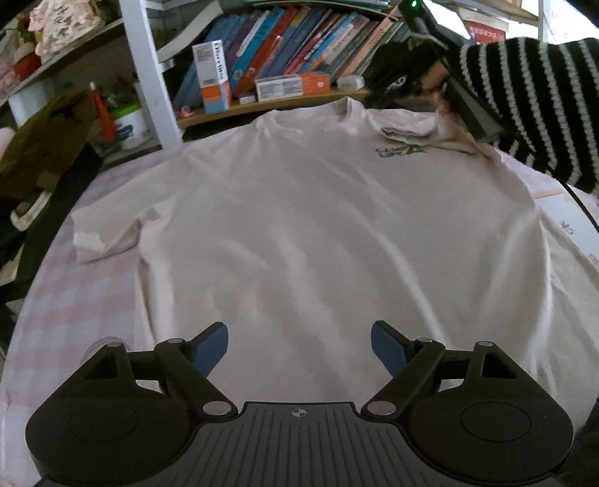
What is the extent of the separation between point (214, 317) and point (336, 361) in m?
0.10

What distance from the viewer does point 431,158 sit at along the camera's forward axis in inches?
13.94

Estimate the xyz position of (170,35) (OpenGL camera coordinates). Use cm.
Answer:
(-28.3, 46.4, -44.2)

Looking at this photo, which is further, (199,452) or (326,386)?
(326,386)

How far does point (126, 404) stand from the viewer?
5.2 centimetres

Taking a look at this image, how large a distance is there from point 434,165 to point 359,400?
12.37 inches

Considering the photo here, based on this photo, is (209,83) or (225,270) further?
(209,83)

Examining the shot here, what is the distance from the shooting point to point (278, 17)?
0.42m

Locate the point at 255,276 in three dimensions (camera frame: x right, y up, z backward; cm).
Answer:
(-3.7, -2.8, -23.3)

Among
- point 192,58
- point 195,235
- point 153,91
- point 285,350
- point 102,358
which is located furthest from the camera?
point 192,58

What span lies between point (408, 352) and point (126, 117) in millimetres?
640

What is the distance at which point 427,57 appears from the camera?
0.22m

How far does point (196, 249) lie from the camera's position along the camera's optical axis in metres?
0.26

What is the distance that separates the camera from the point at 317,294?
0.703 feet

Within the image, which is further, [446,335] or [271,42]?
[271,42]

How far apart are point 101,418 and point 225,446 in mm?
32

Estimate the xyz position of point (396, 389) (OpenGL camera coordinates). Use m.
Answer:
(0.026, -0.039, -0.064)

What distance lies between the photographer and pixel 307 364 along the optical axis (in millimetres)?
173

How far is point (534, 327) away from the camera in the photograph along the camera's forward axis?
0.515ft

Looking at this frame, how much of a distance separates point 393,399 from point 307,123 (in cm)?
47.1

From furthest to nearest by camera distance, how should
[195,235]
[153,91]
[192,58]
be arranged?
[192,58] > [153,91] > [195,235]

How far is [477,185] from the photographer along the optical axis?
0.30 metres

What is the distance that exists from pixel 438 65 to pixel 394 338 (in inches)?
10.48
